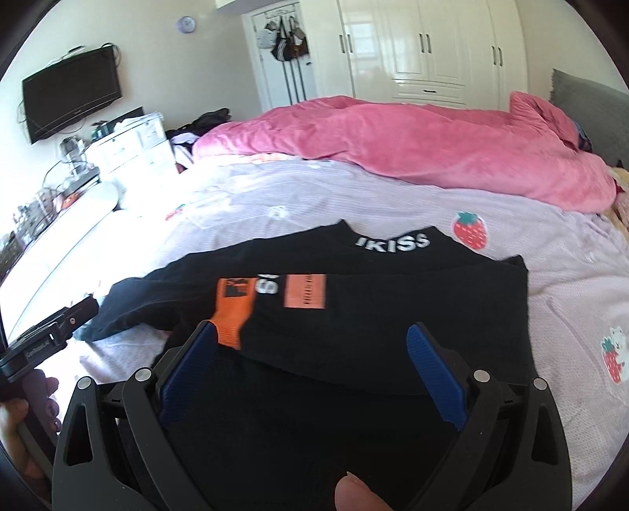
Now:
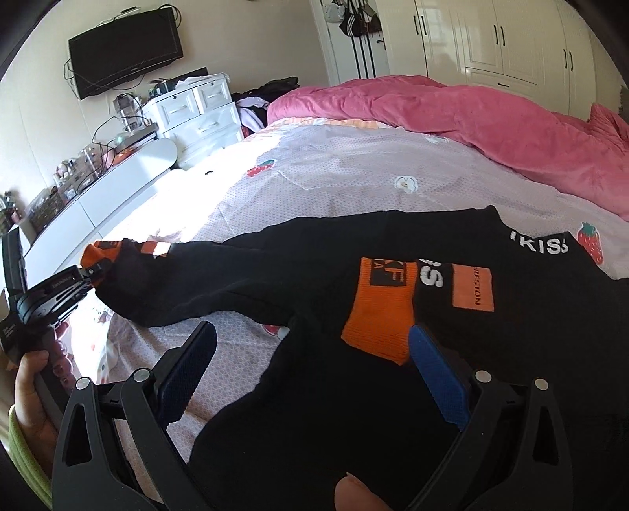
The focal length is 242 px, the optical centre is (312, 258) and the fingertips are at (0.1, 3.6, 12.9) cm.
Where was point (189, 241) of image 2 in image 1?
[122, 279]
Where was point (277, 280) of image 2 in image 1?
[168, 300]
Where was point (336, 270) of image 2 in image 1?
[207, 289]
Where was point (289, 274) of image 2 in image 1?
[176, 295]
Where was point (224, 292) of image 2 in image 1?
[137, 311]
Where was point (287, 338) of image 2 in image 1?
[171, 336]
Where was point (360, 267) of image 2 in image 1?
[217, 285]
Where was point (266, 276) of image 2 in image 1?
[163, 298]
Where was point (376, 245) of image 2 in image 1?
[239, 267]
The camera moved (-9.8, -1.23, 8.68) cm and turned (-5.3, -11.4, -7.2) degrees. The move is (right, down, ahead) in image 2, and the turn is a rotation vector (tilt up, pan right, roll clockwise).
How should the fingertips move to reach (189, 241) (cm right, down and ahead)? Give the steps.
In image 1: (122, 279)
Lens distortion: too large to triangulate
Estimated depth ≈ 31.8 cm
Right of the camera ≈ -17.9 cm
Down from the camera ≈ -2.4 cm
Offset = (right, down, depth) - fingertips = (-17.9, -2.4, 31.8) - (0.1, 3.6, 12.9) = (-18.0, -6.0, 18.9) cm
Between the fingers? no
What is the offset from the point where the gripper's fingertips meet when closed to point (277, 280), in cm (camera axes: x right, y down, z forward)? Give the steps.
In image 1: (168, 300)
Lens distortion: too large to triangulate
Estimated depth ≈ 20.7 cm
Right of the camera = (x - centre x) · depth / focal length = (277 - 312) · 20.7 / 242 = -3.0 cm
Down from the camera = (y - centre y) · depth / focal length = (280 - 258) · 20.7 / 242 = 1.9 cm
Offset = (right, down, depth) - fingertips = (-3.0, 1.9, 20.7) - (0.1, 3.6, 12.9) = (-3.1, -1.7, 7.8) cm
Between the fingers? no
